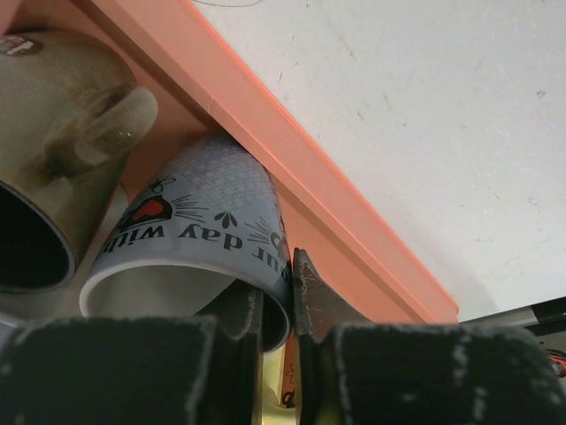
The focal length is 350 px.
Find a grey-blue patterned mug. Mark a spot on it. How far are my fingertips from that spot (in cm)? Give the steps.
Where the fingertips would meet: at (281, 256), depth ~ 14.9 cm
Grey-blue patterned mug: at (203, 229), depth ~ 10.4 cm
Ahead = object depth - fingertip depth = 10.4 - 14.9 = -4.5 cm
Right of the fingertips ~ -2.3 cm
Down from the fingertips ~ -1.3 cm
Straight-line distance = sqrt(ahead**2 + right**2 + down**2) = sqrt((-4.5)**2 + (-2.3)**2 + (-1.3)**2) = 5.2 cm
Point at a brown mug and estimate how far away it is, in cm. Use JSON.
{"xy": [75, 114], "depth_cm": 10.1}
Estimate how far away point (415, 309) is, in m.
0.229
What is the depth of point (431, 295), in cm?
24.8
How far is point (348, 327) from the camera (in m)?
0.034
